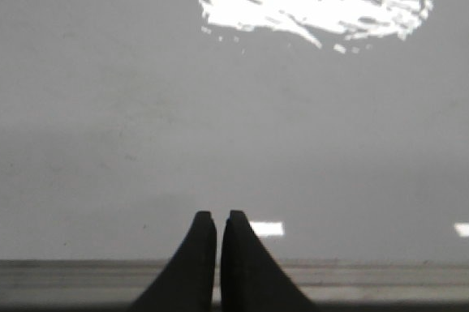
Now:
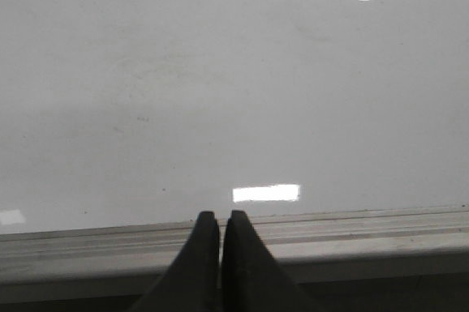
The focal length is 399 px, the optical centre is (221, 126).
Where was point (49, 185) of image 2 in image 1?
[33, 213]
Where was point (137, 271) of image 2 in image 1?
[111, 307]
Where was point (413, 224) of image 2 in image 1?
[379, 276]
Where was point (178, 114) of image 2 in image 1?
[166, 154]
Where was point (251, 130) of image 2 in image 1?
[234, 175]
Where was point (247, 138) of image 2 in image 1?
[230, 181]
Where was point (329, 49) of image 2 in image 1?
[310, 105]
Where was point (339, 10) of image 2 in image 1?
[322, 71]
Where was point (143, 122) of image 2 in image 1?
[131, 159]
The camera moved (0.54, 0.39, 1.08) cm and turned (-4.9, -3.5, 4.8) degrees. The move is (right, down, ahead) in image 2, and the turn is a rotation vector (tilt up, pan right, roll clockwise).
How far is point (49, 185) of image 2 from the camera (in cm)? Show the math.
In image 1: (33, 213)
Lens distortion: small
Without the rotation = (33, 213) rotated by (4.9, 3.5, -4.8) degrees = (71, 190)
Parallax in x = 71 − 49 = 22 px
Pixels from centre = 71 − 221 = -150 px
Depth = (focal length × move right − pixels from centre × move ahead) / parallax = (399 × 0.54 − (-150) × 1.08) / 22 = (215.46 − (-162)) / 22 = 377.46 / 22 = 17.2 cm
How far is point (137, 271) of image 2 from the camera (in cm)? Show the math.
In image 1: (111, 307)
Lens distortion: small
Without the rotation = (111, 307) rotated by (4.9, 3.5, -4.8) degrees = (153, 272)
Parallax in x = 153 − 137 = 16 px
Pixels from centre = 153 − 221 = -68 px
Depth = (focal length × move right − pixels from centre × move ahead) / parallax = (399 × 0.54 − (-68) × 1.08) / 16 = (215.46 − (-73.44)) / 16 = 288.9 / 16 = 18.1 cm
